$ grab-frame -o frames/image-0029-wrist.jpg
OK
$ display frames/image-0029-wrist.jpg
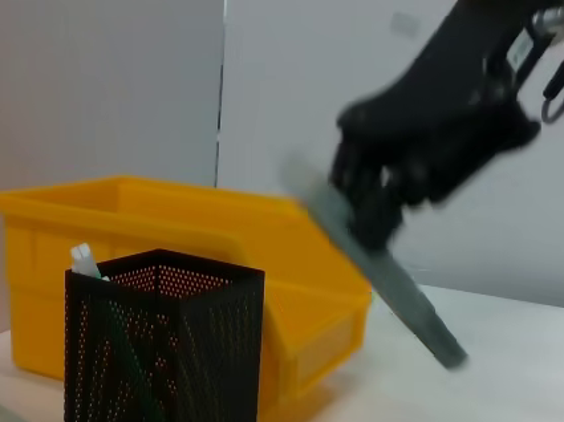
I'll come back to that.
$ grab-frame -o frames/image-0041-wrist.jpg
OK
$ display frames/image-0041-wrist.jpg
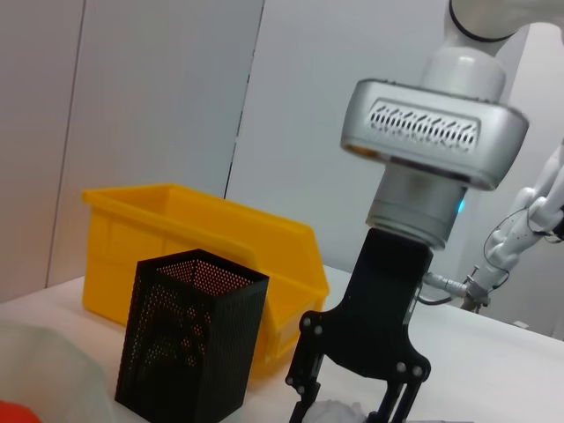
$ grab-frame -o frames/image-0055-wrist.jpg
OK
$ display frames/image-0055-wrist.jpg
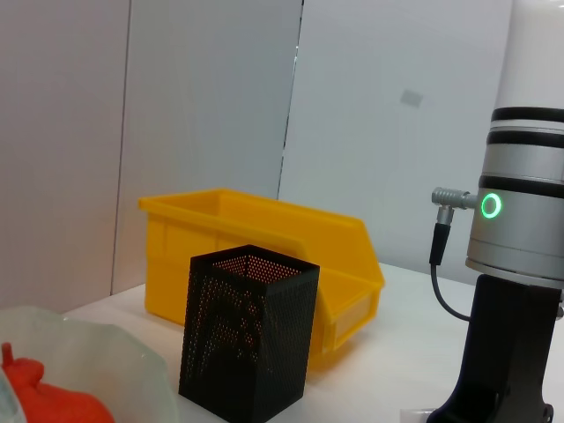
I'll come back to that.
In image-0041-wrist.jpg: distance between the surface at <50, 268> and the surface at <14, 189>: 107 mm
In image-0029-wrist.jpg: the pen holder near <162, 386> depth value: 359 mm
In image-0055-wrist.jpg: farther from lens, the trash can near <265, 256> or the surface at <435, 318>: the surface at <435, 318>
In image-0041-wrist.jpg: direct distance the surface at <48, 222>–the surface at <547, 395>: 543 mm
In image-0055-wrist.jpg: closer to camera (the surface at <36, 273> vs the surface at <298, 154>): the surface at <36, 273>
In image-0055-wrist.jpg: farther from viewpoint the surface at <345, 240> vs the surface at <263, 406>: the surface at <345, 240>
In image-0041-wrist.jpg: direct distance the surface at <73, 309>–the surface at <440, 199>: 379 mm
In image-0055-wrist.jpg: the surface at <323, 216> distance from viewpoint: 564 mm
